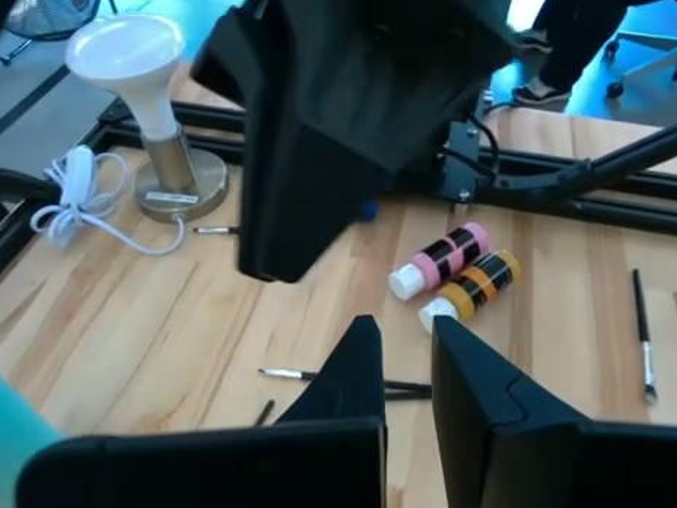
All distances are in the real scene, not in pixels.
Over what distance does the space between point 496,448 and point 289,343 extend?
0.351m

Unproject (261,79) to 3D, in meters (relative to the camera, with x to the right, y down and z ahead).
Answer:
(-0.021, -0.049, 0.134)

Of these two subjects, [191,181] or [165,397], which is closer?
[165,397]

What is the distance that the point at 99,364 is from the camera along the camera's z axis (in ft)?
1.302

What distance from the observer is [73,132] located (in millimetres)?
1932

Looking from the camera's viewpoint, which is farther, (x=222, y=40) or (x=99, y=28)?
(x=99, y=28)

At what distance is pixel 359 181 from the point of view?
11.5 centimetres

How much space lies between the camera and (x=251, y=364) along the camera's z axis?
39.1 centimetres

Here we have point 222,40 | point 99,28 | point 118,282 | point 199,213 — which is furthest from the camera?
point 199,213

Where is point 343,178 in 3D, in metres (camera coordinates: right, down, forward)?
(0.001, -0.018, 0.113)

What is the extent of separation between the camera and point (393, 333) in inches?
15.87

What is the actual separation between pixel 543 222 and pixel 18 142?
2.085m

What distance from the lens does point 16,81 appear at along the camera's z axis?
86.45 inches

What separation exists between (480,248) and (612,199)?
167 millimetres

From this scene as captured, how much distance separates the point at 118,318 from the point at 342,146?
37.6 centimetres

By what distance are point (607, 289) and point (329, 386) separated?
429mm

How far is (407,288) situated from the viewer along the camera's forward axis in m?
0.405

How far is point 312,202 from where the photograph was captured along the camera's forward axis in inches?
4.42

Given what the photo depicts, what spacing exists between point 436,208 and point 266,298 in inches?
7.93

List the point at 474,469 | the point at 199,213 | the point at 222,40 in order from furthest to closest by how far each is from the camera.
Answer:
the point at 199,213 > the point at 222,40 > the point at 474,469

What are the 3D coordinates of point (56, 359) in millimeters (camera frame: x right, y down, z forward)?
(-233, 88, 401)

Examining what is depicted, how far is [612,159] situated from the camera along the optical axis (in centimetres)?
42.3

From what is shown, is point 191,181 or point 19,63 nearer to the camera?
point 191,181
